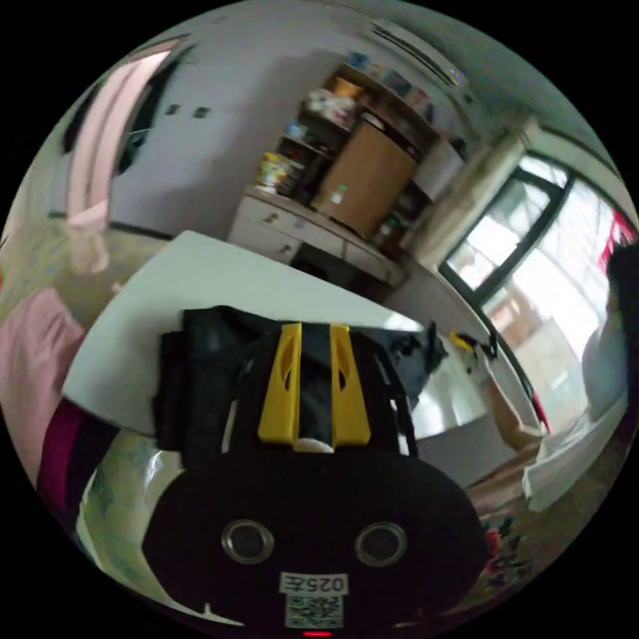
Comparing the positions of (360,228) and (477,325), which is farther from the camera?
(360,228)

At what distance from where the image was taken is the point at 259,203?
40.94 inches

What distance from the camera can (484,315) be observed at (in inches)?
47.05

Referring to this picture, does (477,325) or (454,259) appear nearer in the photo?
(477,325)

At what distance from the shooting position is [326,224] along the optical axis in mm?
1246

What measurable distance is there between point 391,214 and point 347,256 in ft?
1.96

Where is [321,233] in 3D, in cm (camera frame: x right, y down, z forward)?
(-2.0, -68.0, 127.7)

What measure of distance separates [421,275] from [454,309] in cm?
48.6

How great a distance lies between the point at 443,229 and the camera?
117.3cm

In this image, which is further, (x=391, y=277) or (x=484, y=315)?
(x=391, y=277)

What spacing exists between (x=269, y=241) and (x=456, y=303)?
1.49m

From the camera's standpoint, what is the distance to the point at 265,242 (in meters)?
1.26

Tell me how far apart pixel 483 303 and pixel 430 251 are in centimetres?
64.4

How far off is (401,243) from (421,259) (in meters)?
0.34

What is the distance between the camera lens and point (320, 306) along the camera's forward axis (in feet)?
1.62

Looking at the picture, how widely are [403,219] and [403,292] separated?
696 mm

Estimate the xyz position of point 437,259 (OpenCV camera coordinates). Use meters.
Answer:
(0.952, -0.548, 1.330)

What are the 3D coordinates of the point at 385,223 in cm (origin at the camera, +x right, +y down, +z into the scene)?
(54.2, -89.4, 143.6)

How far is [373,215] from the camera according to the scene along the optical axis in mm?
1422

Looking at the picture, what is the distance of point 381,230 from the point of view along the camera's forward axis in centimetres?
147.3

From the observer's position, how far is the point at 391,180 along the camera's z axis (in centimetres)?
122.7
